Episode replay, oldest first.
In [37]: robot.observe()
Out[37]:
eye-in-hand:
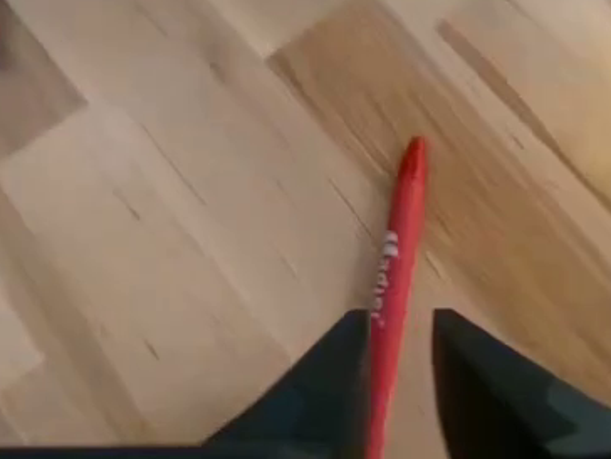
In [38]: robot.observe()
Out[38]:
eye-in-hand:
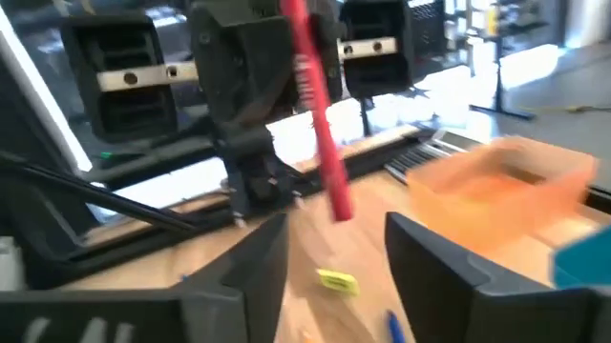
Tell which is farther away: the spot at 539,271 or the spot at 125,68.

spot at 539,271

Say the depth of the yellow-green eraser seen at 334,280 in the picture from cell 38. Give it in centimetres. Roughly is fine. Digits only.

35

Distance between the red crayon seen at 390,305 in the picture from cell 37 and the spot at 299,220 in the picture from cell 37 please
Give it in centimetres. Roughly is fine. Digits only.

3

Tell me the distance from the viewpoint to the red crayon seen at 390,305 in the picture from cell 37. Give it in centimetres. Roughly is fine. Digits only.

13

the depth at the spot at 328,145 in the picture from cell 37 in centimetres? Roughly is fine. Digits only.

14

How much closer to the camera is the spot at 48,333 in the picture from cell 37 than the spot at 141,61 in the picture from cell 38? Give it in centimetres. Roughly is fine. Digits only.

2

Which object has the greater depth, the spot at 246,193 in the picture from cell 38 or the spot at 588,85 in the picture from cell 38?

spot at 588,85 in the picture from cell 38

